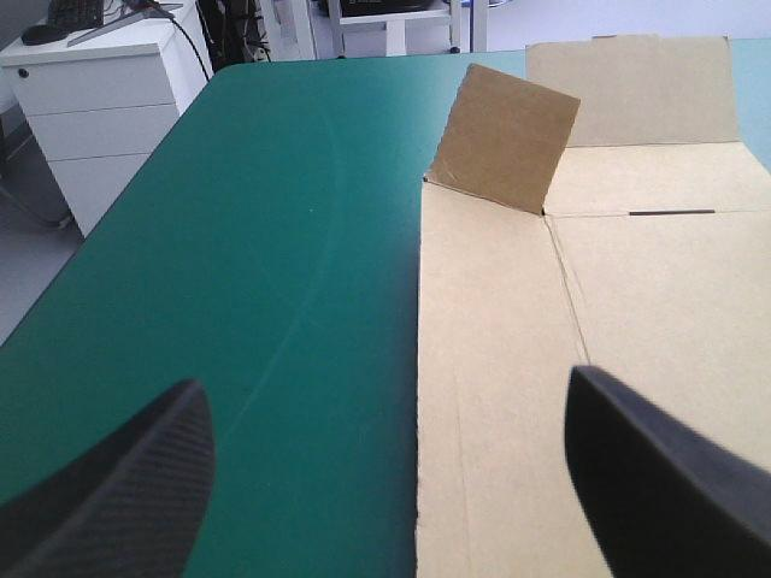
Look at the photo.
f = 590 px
What distance is the box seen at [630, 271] from the robot's fingertips? Tell me briefly.
Answer:
My estimate: 0.317 meters.
